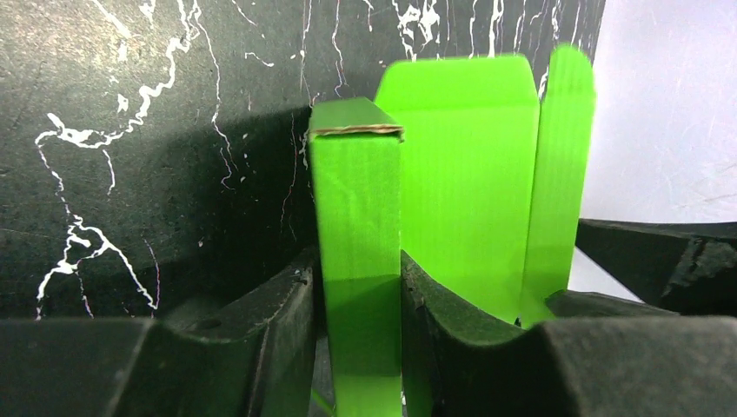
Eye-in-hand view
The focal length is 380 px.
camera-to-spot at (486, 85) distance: 17 cm.
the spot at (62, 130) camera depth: 10 cm.
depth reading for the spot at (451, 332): 7 cm.
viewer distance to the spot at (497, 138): 17 cm.
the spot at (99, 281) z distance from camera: 12 cm.
